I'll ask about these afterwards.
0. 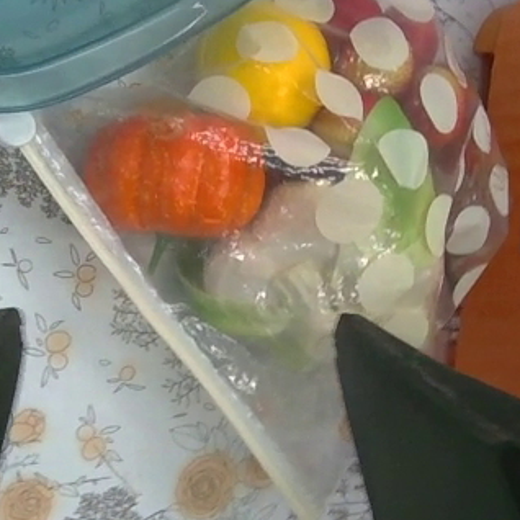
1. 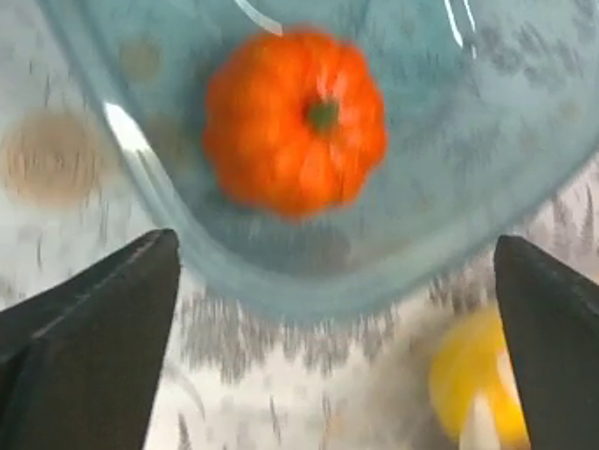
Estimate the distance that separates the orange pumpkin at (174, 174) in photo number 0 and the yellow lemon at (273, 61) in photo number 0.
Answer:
~71 millimetres.
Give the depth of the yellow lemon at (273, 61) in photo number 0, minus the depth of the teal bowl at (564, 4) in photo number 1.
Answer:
-147 millimetres.
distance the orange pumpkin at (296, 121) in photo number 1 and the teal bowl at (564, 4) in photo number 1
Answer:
~238 millimetres.
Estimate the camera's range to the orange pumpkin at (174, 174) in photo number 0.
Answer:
~259 millimetres.
